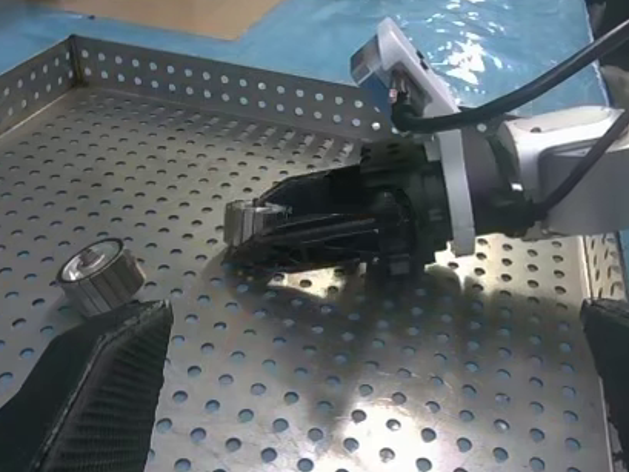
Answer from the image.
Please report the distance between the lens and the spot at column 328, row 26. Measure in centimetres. 64.2
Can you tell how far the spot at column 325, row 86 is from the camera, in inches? 17.6
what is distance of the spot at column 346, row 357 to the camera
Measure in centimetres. 28.0
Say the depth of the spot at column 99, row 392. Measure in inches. 2.8
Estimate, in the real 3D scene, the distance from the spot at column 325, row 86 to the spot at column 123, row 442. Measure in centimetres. 39.6
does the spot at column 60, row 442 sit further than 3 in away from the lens nope
